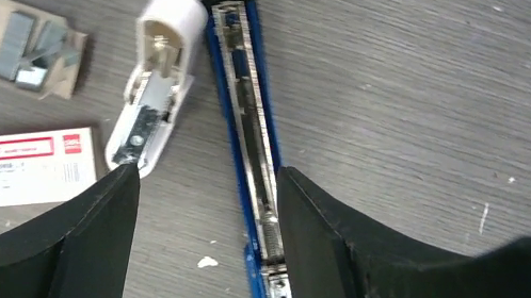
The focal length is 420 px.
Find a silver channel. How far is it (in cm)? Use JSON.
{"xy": [243, 88], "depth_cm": 19.7}
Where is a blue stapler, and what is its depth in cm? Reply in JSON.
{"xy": [234, 30], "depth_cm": 19.3}
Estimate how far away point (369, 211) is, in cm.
22.9
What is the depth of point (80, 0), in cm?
22.2
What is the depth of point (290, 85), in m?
0.222
